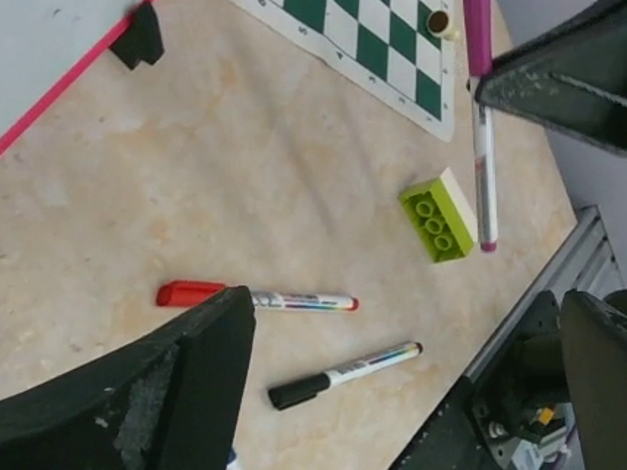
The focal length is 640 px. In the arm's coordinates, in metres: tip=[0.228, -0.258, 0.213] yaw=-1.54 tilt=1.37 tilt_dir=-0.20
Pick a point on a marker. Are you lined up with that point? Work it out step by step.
Marker: pixel (298, 391)
Where the gripper would land if lowered vertically: (43, 384)
Offset right in the picture ≈ 0.136 m
Offset up in the picture ≈ 0.012 m
Picture right, in the arm's axes = (cos(yaw), sin(yaw)) = (cos(-1.54), sin(-1.54)) = (0.031, -1.000)
Picture up, in the arm's axes = (-sin(yaw), cos(yaw)) = (1.000, 0.031)
Move = offset right · picture right + offset up · picture up = 0.136 · (0.031, -1.000) + 0.012 · (1.000, 0.031) = (0.016, -0.136) m
New position = tip + move = (0.228, -0.258) + (0.016, -0.136) = (0.244, -0.394) m
Length of the move = √(0.016² + (-0.136)²) = 0.137 m
Lined up (within 0.02 m)? 0.137 ≥ 0.02, so no
